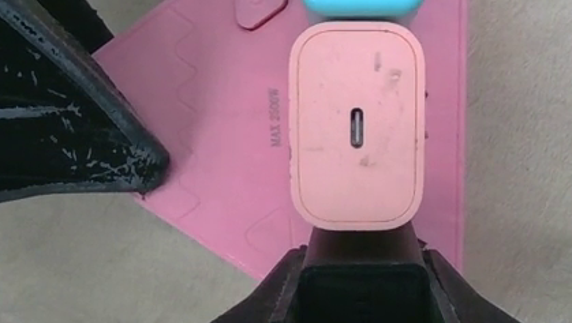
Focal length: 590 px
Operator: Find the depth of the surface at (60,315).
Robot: approximately 0.243 m
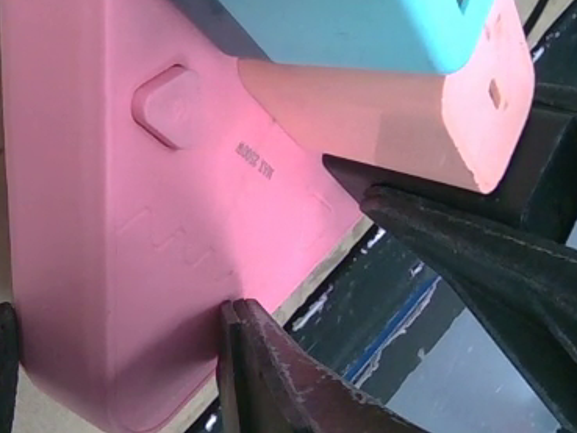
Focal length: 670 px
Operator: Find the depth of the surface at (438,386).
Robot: approximately 0.402 m
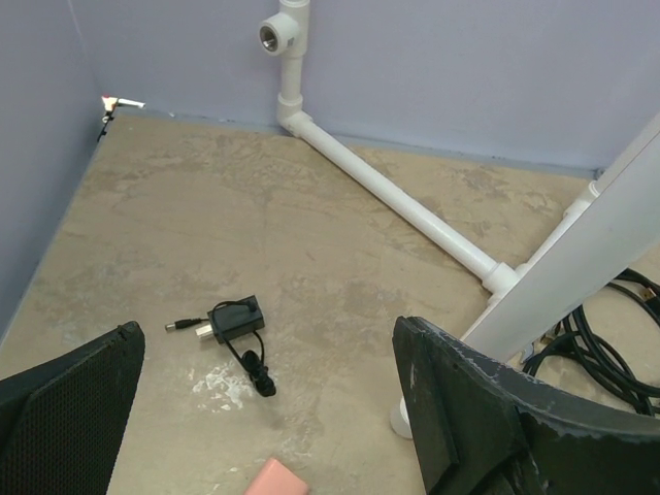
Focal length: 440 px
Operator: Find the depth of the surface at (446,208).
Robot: approximately 0.569 m
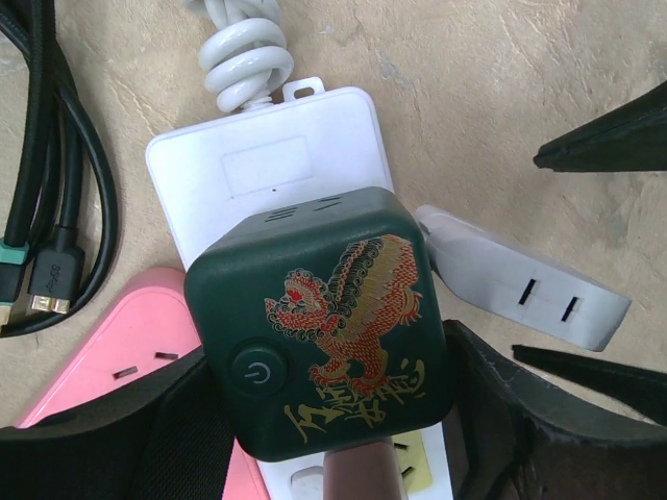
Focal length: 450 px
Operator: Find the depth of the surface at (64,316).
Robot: approximately 0.186 m
